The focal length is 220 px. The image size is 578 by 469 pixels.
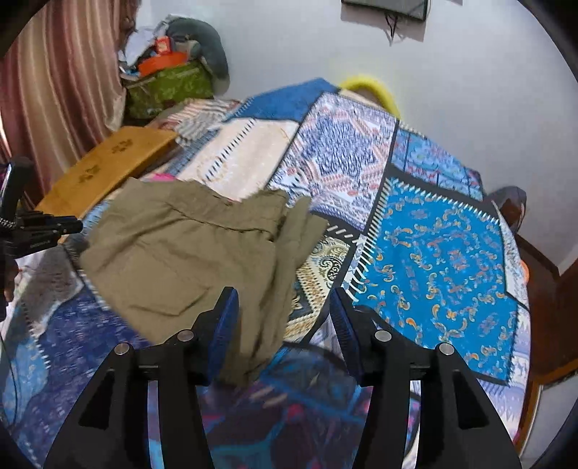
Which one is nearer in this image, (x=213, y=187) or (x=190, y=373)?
(x=190, y=373)

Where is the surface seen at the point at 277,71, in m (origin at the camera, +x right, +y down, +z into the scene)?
(-0.029, -0.980, 1.034)

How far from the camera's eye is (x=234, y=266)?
18.0cm

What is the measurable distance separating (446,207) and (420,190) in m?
0.054

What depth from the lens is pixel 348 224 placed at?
0.823ft

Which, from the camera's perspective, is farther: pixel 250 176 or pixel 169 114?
pixel 169 114

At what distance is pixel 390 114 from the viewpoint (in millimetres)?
396

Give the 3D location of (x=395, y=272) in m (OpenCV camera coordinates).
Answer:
(0.112, 0.033, 0.201)

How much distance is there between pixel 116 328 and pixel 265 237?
0.573 feet

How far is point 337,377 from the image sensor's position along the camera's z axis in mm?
124

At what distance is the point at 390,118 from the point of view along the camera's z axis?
0.388 meters

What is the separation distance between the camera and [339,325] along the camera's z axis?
97mm

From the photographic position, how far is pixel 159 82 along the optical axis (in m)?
0.873

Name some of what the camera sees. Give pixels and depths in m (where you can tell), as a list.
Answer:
- pants (188, 252): 0.198 m
- striped curtain (54, 90)

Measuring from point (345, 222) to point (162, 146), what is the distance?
1.689 ft

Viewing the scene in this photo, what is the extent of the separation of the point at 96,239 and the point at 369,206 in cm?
39.4

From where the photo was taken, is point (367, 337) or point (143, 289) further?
point (143, 289)

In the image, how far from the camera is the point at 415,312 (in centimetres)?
17.5
